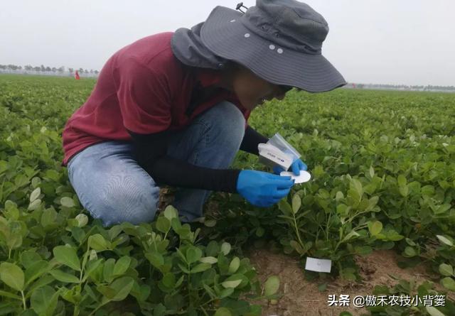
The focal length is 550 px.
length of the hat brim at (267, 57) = 35 centimeters
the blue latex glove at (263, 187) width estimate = 9 centimeters
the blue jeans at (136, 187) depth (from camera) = 141 centimeters
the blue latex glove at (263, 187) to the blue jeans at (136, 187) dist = 33 centimeters
